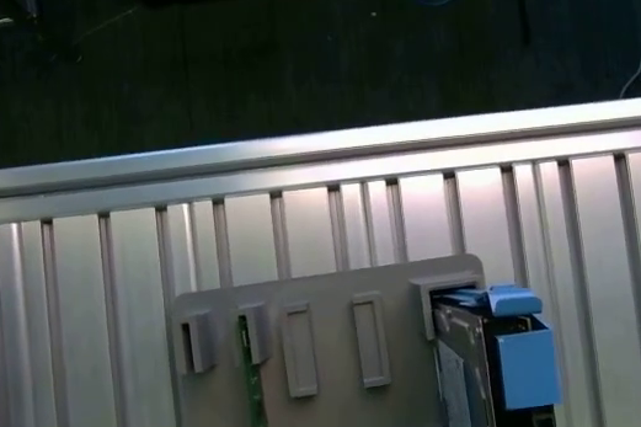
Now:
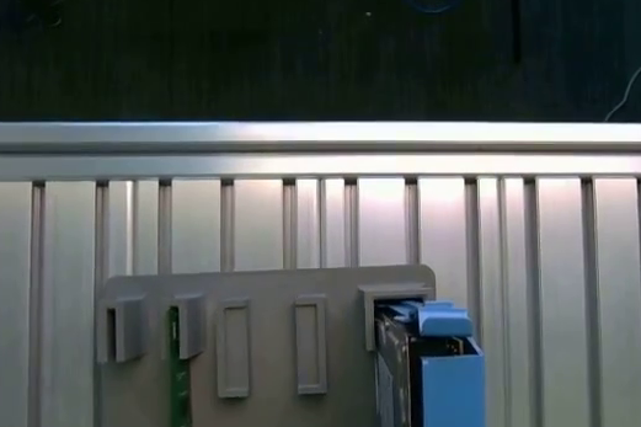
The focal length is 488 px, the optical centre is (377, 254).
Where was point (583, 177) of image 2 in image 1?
[616, 154]
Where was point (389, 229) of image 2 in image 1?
[433, 223]
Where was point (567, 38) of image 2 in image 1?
[575, 14]
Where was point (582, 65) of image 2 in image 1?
[593, 39]
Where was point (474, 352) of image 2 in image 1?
[543, 327]
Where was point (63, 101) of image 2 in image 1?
[91, 134]
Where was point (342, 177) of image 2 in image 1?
[383, 179]
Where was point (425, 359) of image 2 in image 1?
[500, 338]
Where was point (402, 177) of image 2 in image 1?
[441, 173]
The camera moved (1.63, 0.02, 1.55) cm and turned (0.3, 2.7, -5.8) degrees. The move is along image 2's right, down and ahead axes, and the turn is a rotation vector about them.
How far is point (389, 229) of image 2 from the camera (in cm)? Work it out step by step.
Same point in image 1: (433, 223)
Lens distortion: small
With the camera's turn undone = (433, 223) rotated by (-0.3, -2.7, 5.8) degrees = (413, 230)
Disparity in x = 413 - 389 = 24 px
Pixels from centre = 413 - 377 = 36 px
Depth = (focal length * move right - pixels from centre * move ahead) / disparity = (488 * 1.63 - 36 * 1.55) / 24 = (795.44 - 55.8) / 24 = 739.64 / 24 = 30.8 cm
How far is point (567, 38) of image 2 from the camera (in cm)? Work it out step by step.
Same point in image 1: (575, 14)
Lens distortion: small
With the camera's turn undone = (575, 14) rotated by (-0.3, -2.7, 5.8) degrees = (571, 41)
Disparity in x = 571 - 567 = 4 px, too small to triangulate
Estimated depth: about 119.1 cm
